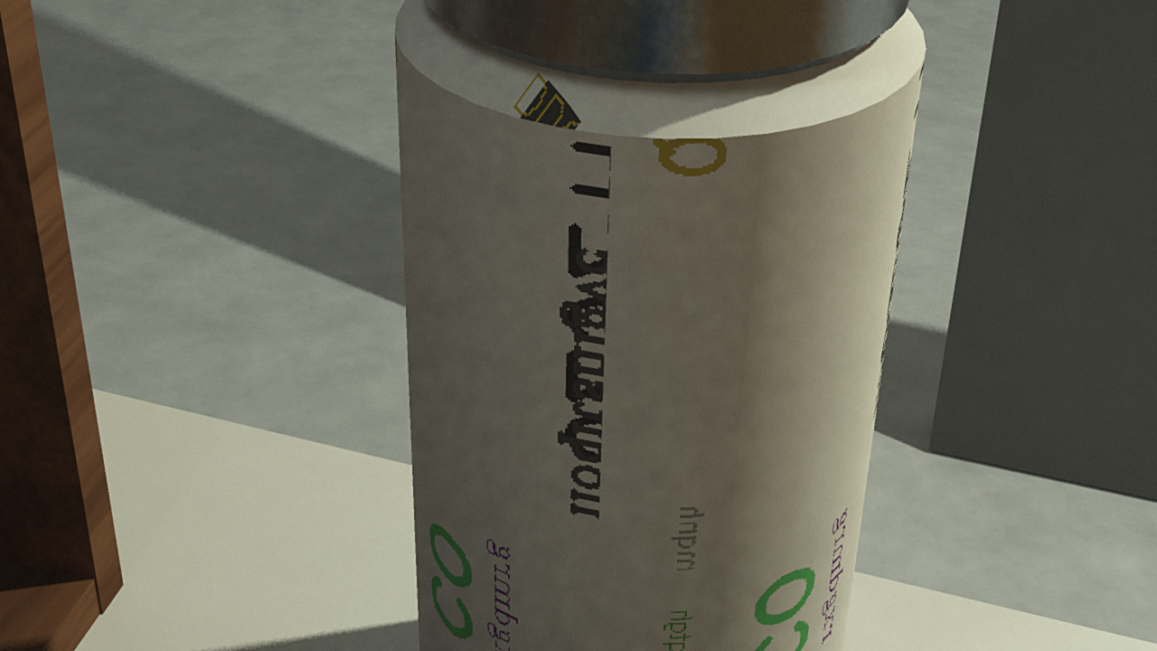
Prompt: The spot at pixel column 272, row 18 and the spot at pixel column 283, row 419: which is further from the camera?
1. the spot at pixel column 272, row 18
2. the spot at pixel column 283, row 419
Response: 1

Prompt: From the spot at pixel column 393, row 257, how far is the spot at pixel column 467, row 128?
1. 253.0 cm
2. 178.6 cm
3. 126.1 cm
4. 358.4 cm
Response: 2

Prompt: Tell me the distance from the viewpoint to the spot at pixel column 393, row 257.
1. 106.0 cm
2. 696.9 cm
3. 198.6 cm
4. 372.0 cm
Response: 3

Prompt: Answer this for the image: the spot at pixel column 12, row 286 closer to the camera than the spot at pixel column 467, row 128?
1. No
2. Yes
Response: 1

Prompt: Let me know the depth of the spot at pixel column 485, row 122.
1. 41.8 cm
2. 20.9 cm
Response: 2

